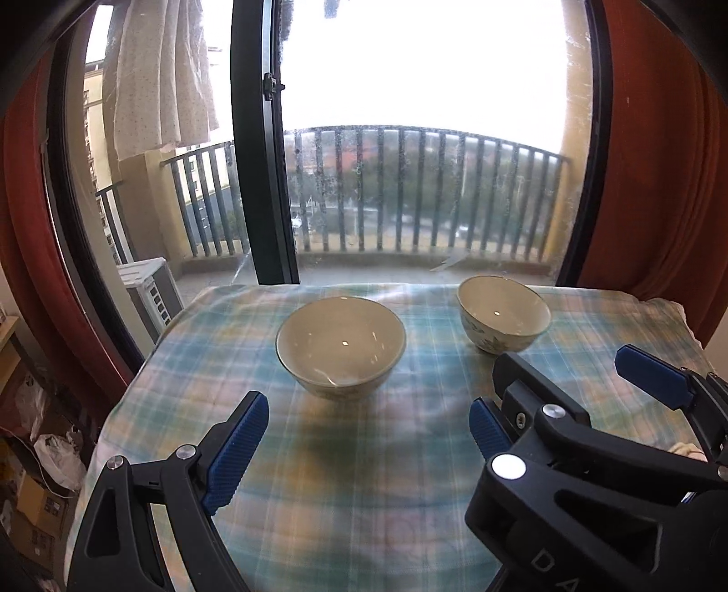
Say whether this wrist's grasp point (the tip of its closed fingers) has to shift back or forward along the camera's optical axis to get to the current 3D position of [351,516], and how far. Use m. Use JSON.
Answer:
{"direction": "forward", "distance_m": 0.059}

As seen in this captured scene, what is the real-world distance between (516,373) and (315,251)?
60.2cm

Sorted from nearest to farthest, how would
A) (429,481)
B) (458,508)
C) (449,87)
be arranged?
(458,508), (429,481), (449,87)

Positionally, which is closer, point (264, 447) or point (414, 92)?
point (264, 447)

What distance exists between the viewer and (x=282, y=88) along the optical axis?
1.265 ft

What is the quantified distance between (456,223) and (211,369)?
0.547m

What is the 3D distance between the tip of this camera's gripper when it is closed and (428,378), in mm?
194

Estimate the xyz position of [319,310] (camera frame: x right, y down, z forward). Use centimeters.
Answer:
(-5.3, -0.9, 30.7)

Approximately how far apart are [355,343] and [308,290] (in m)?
0.172

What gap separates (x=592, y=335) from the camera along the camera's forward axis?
356 mm

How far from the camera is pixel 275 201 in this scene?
0.514 meters

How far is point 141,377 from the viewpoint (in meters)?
0.290

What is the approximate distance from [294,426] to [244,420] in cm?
18.7

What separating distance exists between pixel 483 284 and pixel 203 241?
7.799ft

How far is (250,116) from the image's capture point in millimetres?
380

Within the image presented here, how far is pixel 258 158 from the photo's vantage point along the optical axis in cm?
43.7

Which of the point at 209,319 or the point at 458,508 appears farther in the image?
the point at 209,319

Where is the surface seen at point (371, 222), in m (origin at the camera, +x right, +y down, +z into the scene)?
(0.010, -0.209, 0.588)

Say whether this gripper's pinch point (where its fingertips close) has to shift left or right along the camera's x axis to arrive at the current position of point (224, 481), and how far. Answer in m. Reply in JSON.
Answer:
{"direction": "left", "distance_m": 0.043}

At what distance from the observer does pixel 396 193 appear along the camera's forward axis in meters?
0.541

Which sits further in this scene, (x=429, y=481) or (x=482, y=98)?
(x=482, y=98)

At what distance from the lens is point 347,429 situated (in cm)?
25.9

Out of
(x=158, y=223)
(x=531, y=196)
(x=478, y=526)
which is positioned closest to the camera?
(x=478, y=526)

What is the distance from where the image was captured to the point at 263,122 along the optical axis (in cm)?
39.2

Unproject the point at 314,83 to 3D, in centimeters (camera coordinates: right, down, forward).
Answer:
(-10.1, -45.5, 39.2)

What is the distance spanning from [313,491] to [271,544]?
64 millimetres

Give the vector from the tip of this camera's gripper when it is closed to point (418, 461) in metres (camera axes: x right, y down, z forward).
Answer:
(0.047, 0.096, 0.100)
